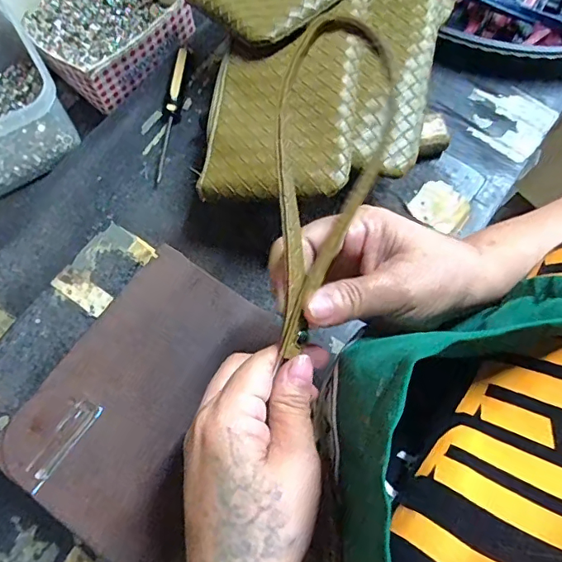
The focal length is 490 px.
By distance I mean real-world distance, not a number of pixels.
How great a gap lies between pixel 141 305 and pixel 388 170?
0.20 meters

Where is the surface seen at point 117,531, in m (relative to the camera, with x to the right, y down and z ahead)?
(-0.098, 0.150, 0.291)

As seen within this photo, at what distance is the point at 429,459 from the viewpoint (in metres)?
0.20

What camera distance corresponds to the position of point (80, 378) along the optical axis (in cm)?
32.2

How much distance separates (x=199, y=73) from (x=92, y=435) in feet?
1.09

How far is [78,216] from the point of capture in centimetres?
42.0

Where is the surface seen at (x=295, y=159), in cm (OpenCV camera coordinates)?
(1.0, -8.3, 33.9)

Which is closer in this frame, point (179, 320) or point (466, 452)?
point (466, 452)

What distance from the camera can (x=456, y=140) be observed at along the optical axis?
46.8cm

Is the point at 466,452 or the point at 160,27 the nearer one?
the point at 466,452

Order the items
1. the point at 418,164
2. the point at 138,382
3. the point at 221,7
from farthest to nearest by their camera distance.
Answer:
the point at 418,164 > the point at 221,7 > the point at 138,382

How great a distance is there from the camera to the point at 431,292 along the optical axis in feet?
0.78

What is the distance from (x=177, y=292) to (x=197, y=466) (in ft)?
0.56

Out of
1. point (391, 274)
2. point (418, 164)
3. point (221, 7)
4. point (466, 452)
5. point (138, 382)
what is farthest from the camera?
point (418, 164)

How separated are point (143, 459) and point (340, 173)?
22.3cm

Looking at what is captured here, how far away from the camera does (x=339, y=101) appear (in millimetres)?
345

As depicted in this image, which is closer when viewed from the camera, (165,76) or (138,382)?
(138,382)

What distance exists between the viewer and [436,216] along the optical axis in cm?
41.7

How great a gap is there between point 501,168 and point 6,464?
464 mm

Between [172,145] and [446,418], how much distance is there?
332 mm

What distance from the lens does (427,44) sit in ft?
1.25

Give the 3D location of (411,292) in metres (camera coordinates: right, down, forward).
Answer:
(0.061, 0.006, 0.231)

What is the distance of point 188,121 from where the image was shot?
44.5cm
